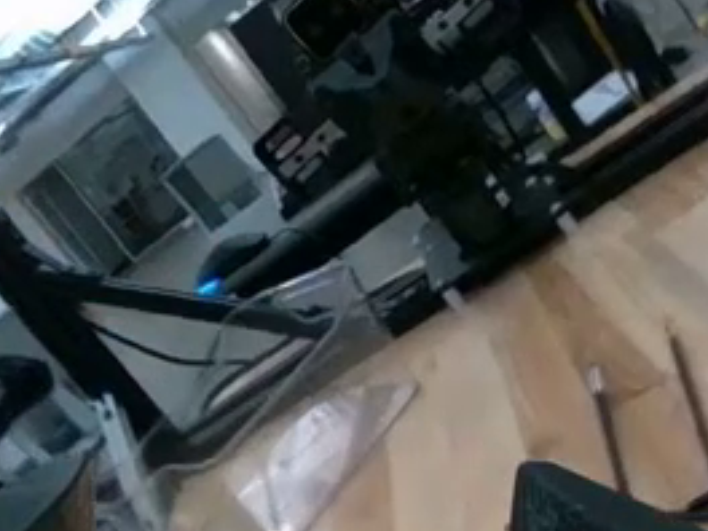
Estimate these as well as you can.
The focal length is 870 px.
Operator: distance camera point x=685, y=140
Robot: approximately 0.738 metres
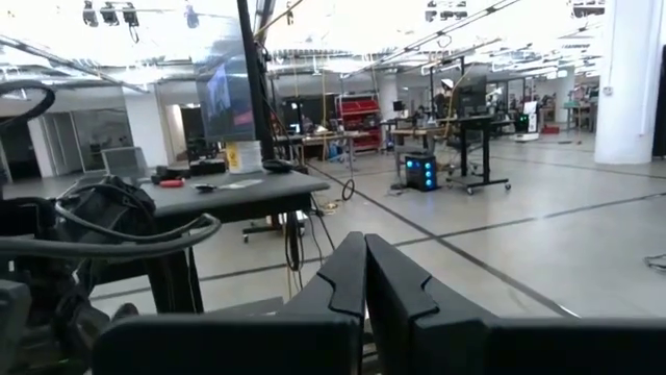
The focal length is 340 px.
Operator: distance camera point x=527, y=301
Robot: approximately 1.927 metres
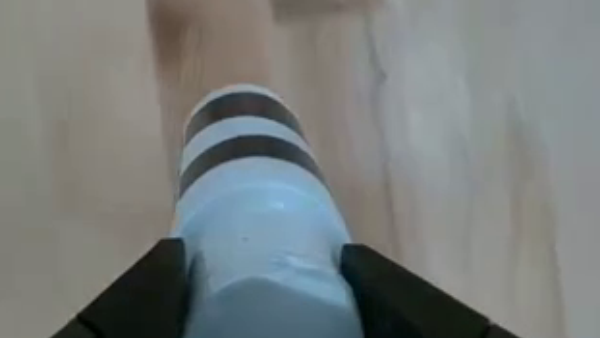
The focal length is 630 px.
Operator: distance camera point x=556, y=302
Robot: approximately 0.236 metres
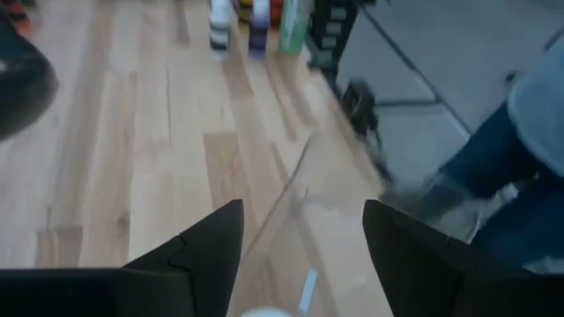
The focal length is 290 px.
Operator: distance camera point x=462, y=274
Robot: approximately 0.059 metres
